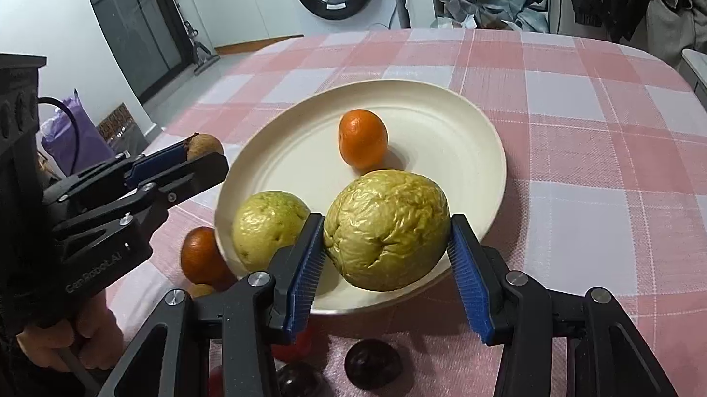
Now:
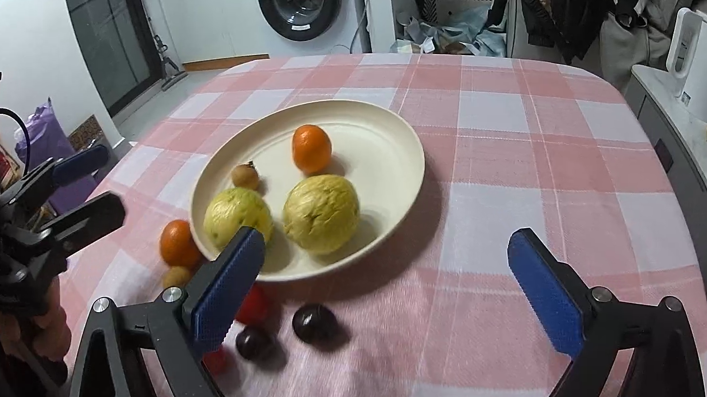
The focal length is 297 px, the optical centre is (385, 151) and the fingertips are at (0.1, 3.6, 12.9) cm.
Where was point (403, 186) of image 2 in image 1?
[476, 184]
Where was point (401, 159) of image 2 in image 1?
[471, 151]
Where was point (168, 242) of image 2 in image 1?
[190, 254]
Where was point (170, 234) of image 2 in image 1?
[192, 245]
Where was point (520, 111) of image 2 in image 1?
[593, 96]
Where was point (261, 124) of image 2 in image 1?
[301, 108]
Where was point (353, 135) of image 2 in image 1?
[409, 121]
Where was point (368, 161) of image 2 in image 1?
[430, 152]
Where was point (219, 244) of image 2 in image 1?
[249, 265]
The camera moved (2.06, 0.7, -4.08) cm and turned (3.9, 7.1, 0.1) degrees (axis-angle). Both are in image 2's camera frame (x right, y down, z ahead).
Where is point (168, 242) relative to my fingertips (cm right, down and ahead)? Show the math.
Match in image 1: (190, 254)
Lens distortion: large, but it has little effect on this depth
Without the rotation = (190, 254) rotated by (-3.9, -7.1, -0.1) degrees = (126, 289)
Shift in y = 289 - 242 = 47 px
Pixels from centre = 289 - 151 = 138 px
Depth = (focal length * move down - pixels from centre * move ahead) / shift = (297 * 0.7 - 138 * (-4.08)) / 47 = (207.9 - (-563.04)) / 47 = 770.94 / 47 = 16.4 cm
Right of the camera ~ -15.7 cm
Down from the camera ~ 6.6 cm
Offset = (right, down, depth) - fingertips = (-15.7, 6.6, 16.4) - (0.1, 3.6, 12.9) = (-15.8, 3.0, 3.5) cm
Between the fingers? no
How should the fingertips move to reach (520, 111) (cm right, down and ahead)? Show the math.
Match in image 1: (593, 96)
Lens distortion: too large to triangulate
Estimated depth ~ 29.2 cm
Right of the camera ~ 14.5 cm
Down from the camera ~ -4.2 cm
Offset = (right, down, depth) - fingertips = (14.5, -4.2, 29.2) - (0.1, 3.6, 12.9) = (14.4, -7.8, 16.3) cm
Between the fingers? no
